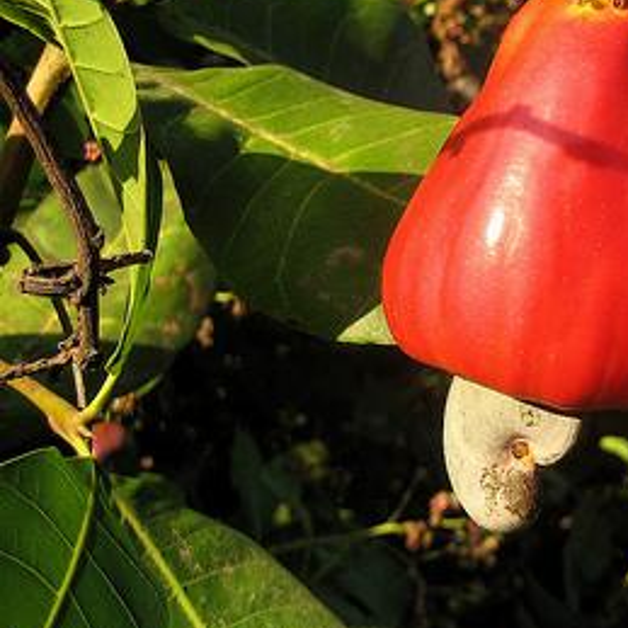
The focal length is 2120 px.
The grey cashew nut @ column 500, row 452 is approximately 2.1 cm in width.
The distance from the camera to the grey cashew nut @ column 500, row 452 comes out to 34.8 cm.
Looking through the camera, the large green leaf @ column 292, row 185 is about 39.5 cm away.
